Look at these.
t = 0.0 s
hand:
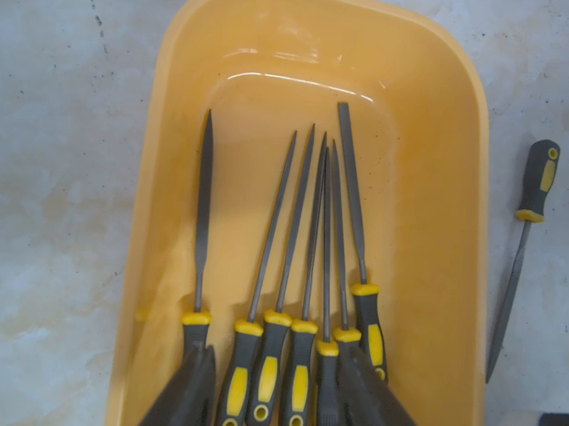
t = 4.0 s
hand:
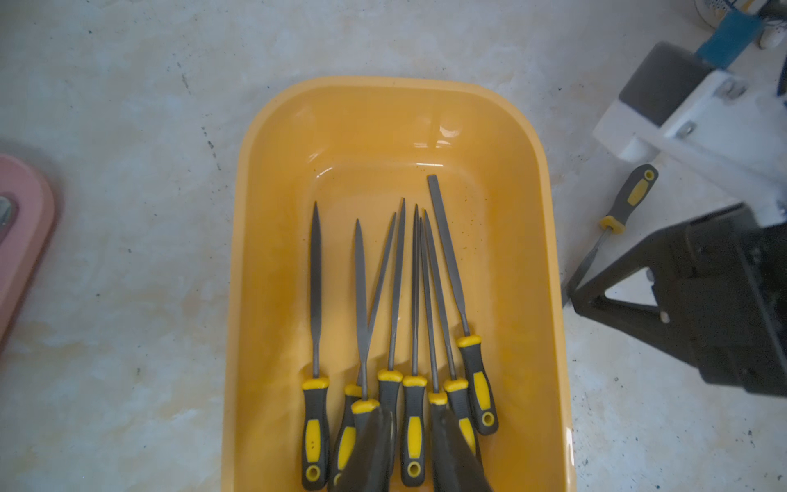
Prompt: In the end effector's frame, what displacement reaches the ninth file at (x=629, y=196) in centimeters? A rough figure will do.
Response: 18 cm right, 3 cm up and 15 cm forward

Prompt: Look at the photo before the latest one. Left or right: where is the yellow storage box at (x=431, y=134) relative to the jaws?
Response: right

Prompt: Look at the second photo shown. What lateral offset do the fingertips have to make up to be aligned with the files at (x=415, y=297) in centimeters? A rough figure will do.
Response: 1 cm right

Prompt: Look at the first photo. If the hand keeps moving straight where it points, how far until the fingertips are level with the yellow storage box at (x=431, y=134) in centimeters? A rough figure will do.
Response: 11 cm

